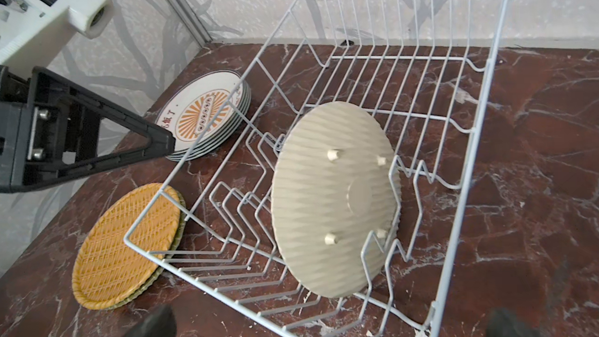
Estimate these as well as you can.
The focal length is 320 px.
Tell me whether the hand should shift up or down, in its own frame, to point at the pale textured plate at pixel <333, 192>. down
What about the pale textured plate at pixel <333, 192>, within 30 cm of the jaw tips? yes
